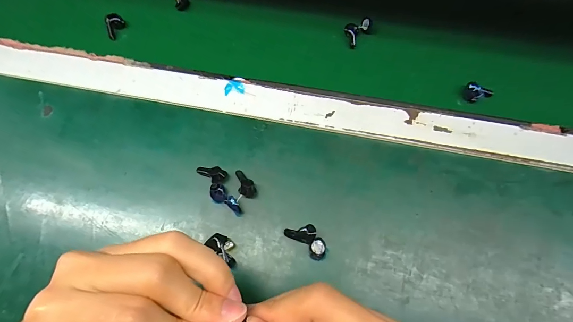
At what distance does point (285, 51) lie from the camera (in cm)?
45.8

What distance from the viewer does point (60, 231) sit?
12.04 inches

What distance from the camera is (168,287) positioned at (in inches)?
5.89

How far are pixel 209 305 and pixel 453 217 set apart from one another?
240mm

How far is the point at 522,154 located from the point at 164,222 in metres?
0.355

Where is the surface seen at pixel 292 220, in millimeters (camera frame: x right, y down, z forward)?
(5, 56, 302)

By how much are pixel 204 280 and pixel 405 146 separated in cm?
24.0

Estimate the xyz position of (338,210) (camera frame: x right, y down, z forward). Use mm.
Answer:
(50, 47, 304)

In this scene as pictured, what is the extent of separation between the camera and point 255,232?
0.299 metres

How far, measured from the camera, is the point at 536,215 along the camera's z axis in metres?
0.291

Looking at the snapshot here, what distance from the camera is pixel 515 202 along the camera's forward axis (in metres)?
0.300

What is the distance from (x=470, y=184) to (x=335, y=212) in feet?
0.442

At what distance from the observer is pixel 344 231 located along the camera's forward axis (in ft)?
0.977

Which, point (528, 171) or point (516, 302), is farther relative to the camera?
point (528, 171)

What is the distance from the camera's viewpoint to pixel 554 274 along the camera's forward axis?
0.279 meters

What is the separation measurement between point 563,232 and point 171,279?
1.082 ft

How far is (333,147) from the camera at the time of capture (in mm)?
321

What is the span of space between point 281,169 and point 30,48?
0.340 m

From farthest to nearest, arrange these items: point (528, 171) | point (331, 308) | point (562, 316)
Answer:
point (528, 171)
point (562, 316)
point (331, 308)

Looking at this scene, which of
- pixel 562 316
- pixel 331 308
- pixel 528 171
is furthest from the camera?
pixel 528 171

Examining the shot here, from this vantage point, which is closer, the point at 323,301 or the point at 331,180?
the point at 323,301

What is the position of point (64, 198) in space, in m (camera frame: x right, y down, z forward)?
(-0.217, 0.037, 0.314)

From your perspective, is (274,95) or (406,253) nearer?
(406,253)
